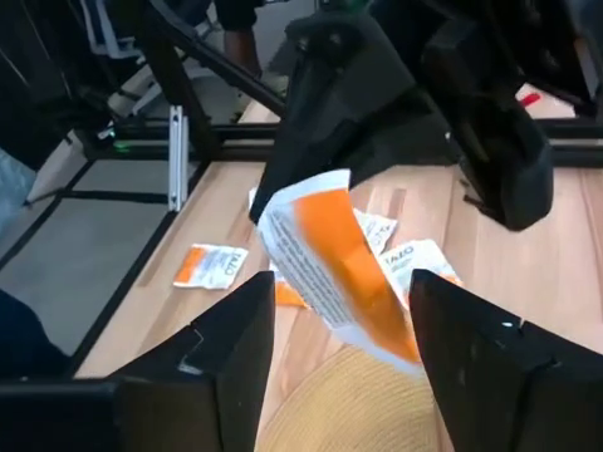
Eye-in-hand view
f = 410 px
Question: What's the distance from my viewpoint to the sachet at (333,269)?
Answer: around 11.5 cm

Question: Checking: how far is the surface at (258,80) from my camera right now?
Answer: around 53.1 cm

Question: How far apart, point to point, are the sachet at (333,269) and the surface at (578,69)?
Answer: around 8.8 cm

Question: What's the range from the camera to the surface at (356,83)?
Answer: around 13.2 cm

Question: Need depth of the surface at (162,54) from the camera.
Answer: around 53.3 cm

